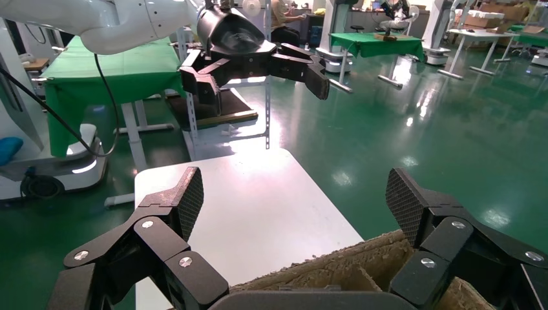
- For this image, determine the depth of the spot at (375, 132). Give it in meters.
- Looks like 2.921 m.
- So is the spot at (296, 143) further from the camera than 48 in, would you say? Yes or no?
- Yes.
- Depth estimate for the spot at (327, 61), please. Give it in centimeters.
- The spot at (327, 61) sits about 451.6 cm away.
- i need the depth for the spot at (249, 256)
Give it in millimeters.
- Roughly 729 mm.
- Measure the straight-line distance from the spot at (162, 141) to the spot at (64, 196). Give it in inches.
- Just about 31.8 in.
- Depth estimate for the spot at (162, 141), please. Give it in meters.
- I'd say 2.393 m.
